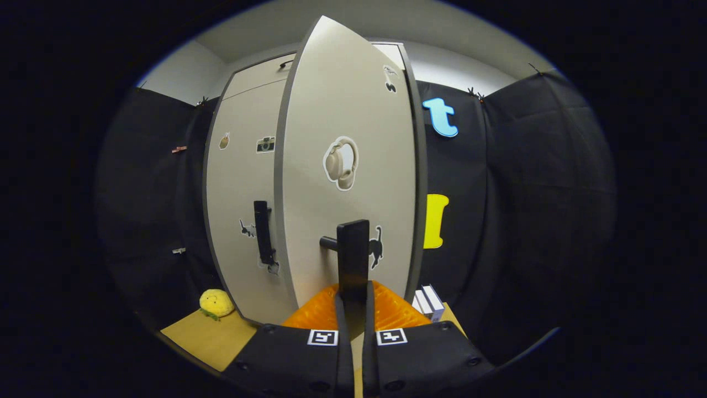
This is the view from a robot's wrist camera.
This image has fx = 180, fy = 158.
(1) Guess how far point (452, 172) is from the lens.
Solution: It's 65 centimetres away.
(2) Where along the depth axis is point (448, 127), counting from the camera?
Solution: About 64 centimetres from the camera.
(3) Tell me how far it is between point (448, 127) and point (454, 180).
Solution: 27 centimetres or so.
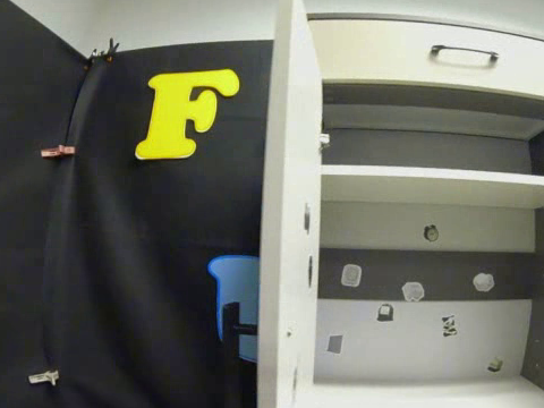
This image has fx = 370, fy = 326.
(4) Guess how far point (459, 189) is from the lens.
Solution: It's 54 centimetres away.
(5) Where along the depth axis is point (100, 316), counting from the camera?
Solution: About 87 centimetres from the camera.
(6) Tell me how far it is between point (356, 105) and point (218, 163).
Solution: 43 centimetres or so.
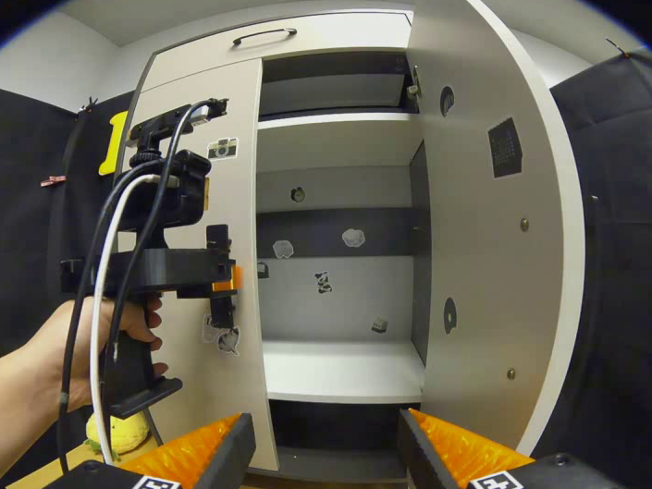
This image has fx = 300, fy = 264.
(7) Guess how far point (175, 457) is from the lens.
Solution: It's 8 centimetres away.
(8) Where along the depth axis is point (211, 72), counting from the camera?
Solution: About 43 centimetres from the camera.
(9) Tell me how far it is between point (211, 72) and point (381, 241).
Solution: 56 centimetres or so.
